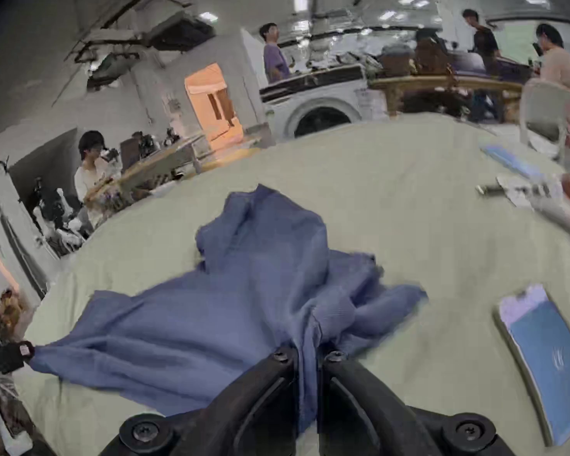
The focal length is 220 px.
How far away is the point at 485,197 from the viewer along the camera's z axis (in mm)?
234

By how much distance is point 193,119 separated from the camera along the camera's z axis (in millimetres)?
5461

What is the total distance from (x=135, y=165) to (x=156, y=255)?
1.279m

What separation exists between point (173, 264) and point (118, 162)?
52.66 inches

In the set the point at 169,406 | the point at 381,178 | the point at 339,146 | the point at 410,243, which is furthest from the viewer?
the point at 339,146

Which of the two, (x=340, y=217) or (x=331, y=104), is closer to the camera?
(x=340, y=217)

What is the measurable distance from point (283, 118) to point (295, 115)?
2.65 inches

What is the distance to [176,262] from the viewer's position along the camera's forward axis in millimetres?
368

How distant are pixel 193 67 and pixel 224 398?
6886 millimetres

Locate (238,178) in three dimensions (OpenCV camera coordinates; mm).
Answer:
(-145, -152, 662)

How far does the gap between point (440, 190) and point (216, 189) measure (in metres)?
0.585

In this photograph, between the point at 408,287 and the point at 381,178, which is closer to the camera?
the point at 408,287

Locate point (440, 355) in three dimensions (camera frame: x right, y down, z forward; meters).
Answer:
(0.118, 0.096, 0.120)

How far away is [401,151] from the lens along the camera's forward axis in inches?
17.80

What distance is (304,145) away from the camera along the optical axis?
0.756 m

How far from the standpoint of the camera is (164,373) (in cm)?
13.9

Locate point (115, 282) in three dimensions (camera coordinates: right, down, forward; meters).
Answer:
(-0.396, 0.113, 0.403)

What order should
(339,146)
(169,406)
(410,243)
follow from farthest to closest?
(339,146), (410,243), (169,406)

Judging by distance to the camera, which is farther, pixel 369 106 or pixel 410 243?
pixel 369 106

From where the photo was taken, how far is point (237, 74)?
482.5cm

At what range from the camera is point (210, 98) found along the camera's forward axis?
5272 mm

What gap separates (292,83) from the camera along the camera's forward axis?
1.024m

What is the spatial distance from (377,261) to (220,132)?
21.623 ft
